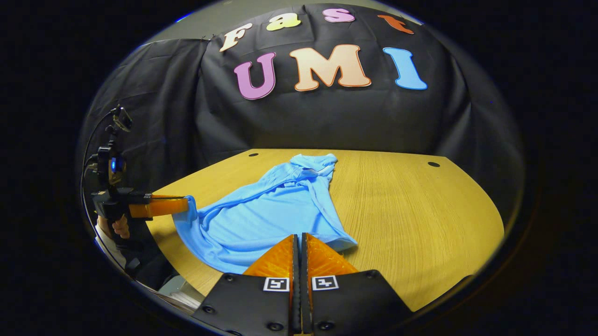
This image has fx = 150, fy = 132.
How far away does the light blue shirt near column 266, row 210 sit from the point where this was shot (centimeters)?
~30.1cm

Quick one: depth of the surface at column 189, row 130 (centimeters)?
~78.7cm

camera distance: the table near column 420, row 214 less than the surface at column 277, row 107?
yes

which one is more distant the surface at column 419, row 149 or the surface at column 408, row 212
the surface at column 419, row 149

Give the depth of the surface at column 332, row 87 relative to the camera. I need it in centimeters.
~57.3cm

how far away is the surface at column 393, row 215 from the camera in this shot
I need it in centimeters.
~23.2cm

How far into the scene is the surface at column 180, row 216, counting from the camera (centimeters)?
~19.9cm

